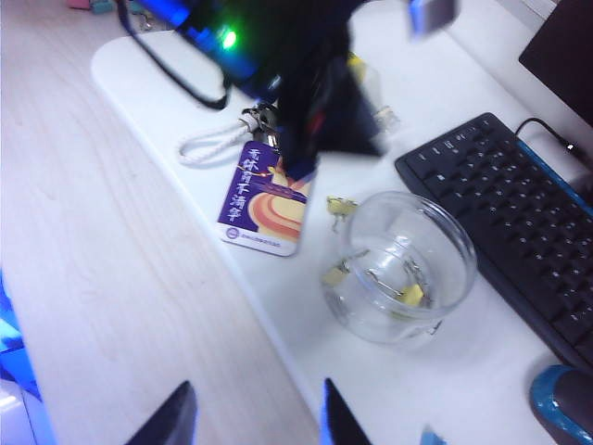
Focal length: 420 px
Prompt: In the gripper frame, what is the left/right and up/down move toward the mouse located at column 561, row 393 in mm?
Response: 193 mm right / 183 mm down

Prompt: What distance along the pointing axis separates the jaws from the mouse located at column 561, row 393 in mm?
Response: 136 mm

